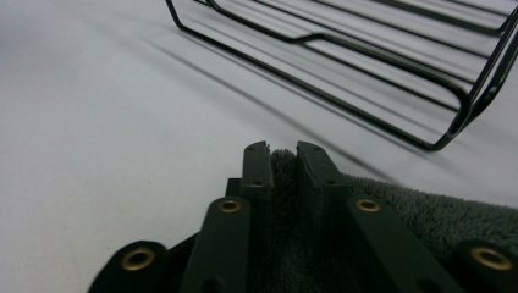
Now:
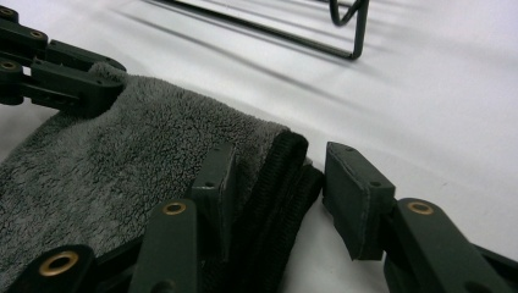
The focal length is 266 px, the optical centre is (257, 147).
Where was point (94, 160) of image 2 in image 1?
hidden
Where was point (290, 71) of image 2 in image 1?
[360, 152]
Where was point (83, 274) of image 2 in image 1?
on the gripper
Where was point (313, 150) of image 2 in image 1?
hidden
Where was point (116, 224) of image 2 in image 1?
out of view
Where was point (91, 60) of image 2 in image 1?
moved
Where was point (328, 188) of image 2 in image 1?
on the gripper
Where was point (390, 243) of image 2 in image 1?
on the gripper
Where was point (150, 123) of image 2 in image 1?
hidden
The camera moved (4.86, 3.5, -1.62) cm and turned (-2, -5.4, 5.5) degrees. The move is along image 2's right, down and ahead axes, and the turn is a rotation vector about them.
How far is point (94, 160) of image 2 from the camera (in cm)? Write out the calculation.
In image 1: hidden, so can't triangulate
Depth ≈ 10.9 cm
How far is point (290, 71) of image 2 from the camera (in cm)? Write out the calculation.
In image 1: (360, 152)
Lens distortion: small
Without the rotation = (360, 152) rotated by (2, 5.4, -5.5) degrees = (390, 131)
Shift in x = 390 - 290 = 100 px
Pixels from centre = 390 - 257 = 133 px
Depth = (focal length × move right - pixels from centre × move ahead) / shift = (266 × 4.86 - 133 × (-1.62)) / 100 = (1292.76 - (-215.46)) / 100 = 1508.22 / 100 = 15.1 cm
